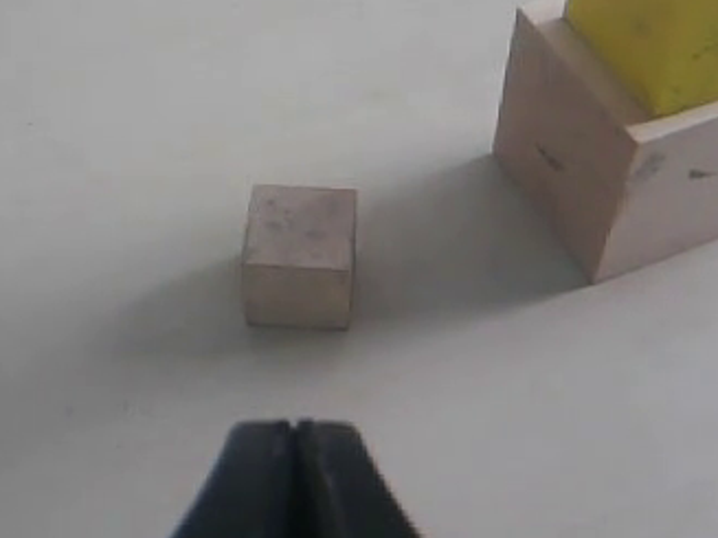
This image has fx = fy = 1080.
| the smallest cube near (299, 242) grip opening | 4.0 cm |
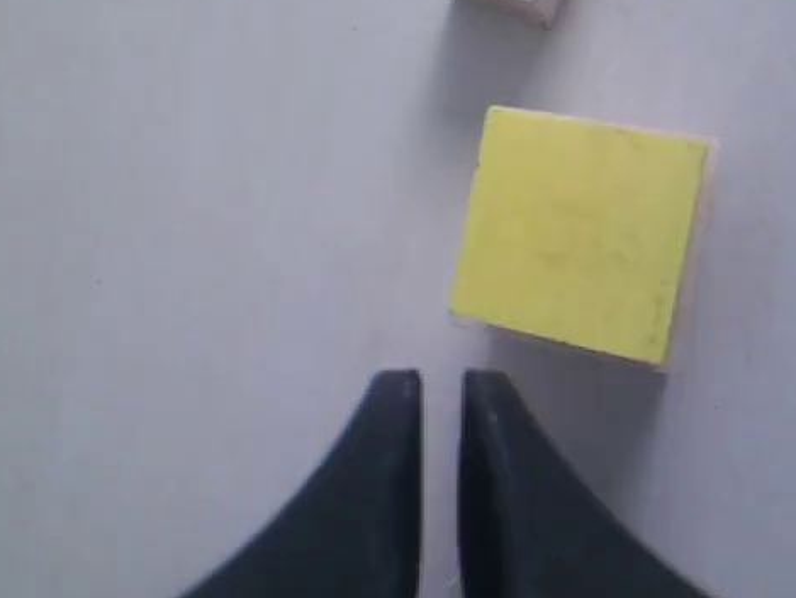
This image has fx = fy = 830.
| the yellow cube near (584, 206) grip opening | 5.9 cm |
